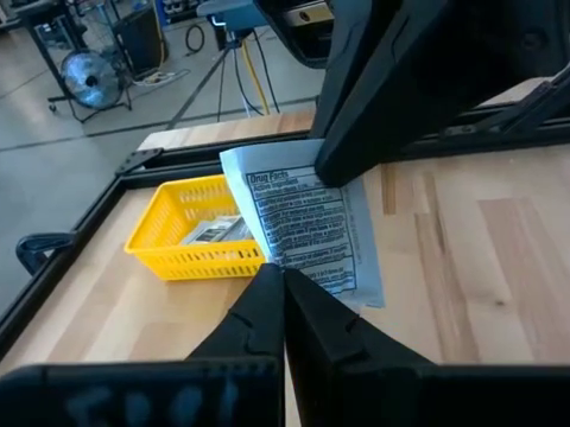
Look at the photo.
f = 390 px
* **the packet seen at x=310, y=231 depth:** 11.0 cm
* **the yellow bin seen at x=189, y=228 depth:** 44.8 cm
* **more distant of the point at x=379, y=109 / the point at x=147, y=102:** The point at x=147, y=102
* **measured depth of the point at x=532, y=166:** 40.9 cm
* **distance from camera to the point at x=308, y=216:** 10.9 cm
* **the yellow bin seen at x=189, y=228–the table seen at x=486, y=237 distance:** 30.5 cm
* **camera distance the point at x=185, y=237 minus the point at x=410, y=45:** 31.0 cm
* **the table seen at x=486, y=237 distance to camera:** 34.9 cm
